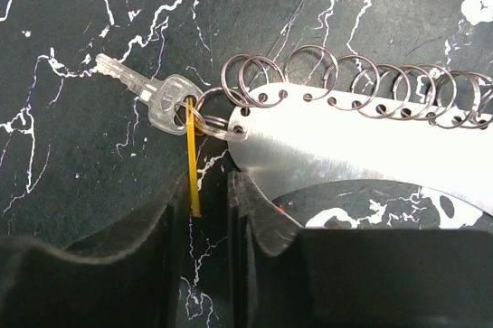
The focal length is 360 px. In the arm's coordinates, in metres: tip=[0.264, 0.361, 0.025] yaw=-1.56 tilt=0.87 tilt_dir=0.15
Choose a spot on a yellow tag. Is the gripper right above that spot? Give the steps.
Yellow tag: pixel (192, 154)
Going straight down, the gripper lands at: (212, 176)
Error right in the image ≈ -0.009 m
Error up in the image ≈ 0.010 m
Image right, in the arm's axes = (cos(yaw), sin(yaw)) = (cos(-1.56), sin(-1.56)) = (0.011, -1.000)
Image up, in the arm's axes = (-sin(yaw), cos(yaw)) = (1.000, 0.011)
Move = error right × image right + error up × image up = -0.009 × (0.011, -1.000) + 0.010 × (1.000, 0.011) = (0.010, 0.009) m
Target = tip + move = (0.264, 0.361) + (0.010, 0.009) = (0.274, 0.370) m
Length of the move = √(0.010² + 0.009²) = 0.013 m
Lined up (within 0.02 m)? 0.013 < 0.02, so yes
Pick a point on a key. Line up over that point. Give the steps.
Key: pixel (157, 94)
Going straight down, the gripper lands at: (212, 176)
Error right in the image ≈ -0.025 m
Error up in the image ≈ 0.036 m
Image right, in the arm's axes = (cos(yaw), sin(yaw)) = (cos(-1.56), sin(-1.56)) = (0.011, -1.000)
Image up, in the arm's axes = (-sin(yaw), cos(yaw)) = (1.000, 0.011)
Move = error right × image right + error up × image up = -0.025 × (0.011, -1.000) + 0.036 × (1.000, 0.011) = (0.036, 0.025) m
Target = tip + move = (0.264, 0.361) + (0.036, 0.025) = (0.300, 0.386) m
Length of the move = √(0.036² + 0.025²) = 0.044 m
Lined up before moving (within 0.02 m)? 0.044 ≥ 0.02, so no
